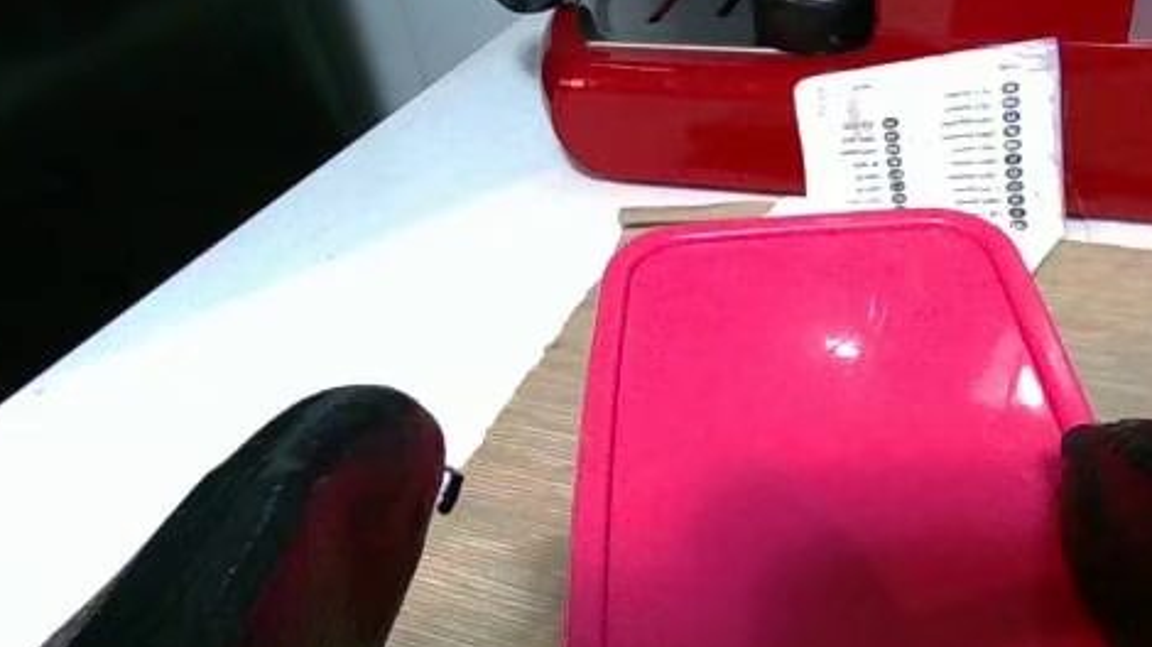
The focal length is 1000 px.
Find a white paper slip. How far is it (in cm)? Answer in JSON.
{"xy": [944, 131], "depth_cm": 26.8}
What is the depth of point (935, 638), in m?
0.098
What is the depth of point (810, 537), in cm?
11.2
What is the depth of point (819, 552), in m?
0.110
